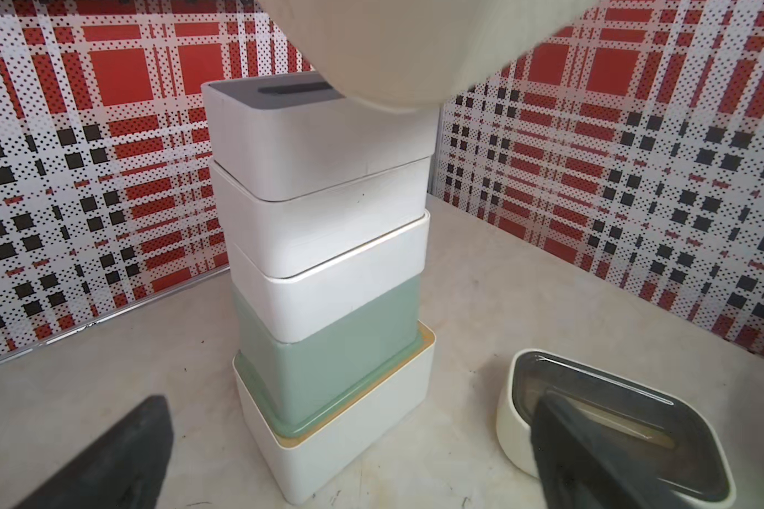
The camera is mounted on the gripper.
Camera-to-white bottom box seen at <306, 460> range in inches? No need to be exact. Reply in plain English. Answer: Looks like 14 inches.
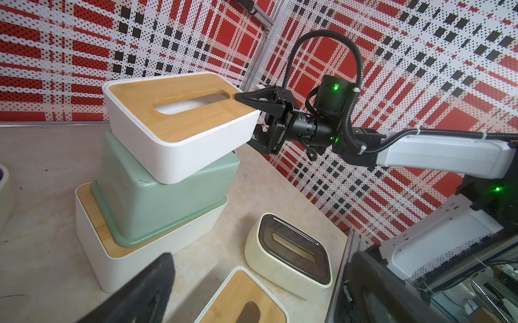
Camera-to-mint-green squarish box seen at <144, 207> range in inches? No need to be exact. Reply in plain English. Answer: Looks like 9 inches.
